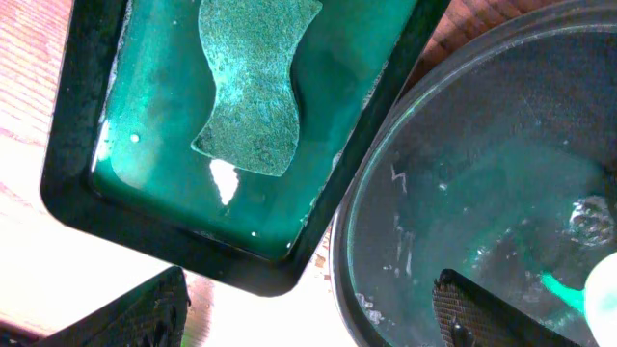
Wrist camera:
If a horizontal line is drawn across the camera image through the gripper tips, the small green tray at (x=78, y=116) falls above it.
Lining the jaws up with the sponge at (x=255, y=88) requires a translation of 0.035 m to the left and 0.033 m up.
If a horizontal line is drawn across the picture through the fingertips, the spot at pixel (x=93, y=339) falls below it.
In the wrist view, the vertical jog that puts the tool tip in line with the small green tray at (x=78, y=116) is 0.016 m up.
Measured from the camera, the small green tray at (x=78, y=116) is 0.204 m away.
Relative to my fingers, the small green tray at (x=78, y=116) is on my left.
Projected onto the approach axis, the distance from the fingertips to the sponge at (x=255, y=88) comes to 0.131 m.
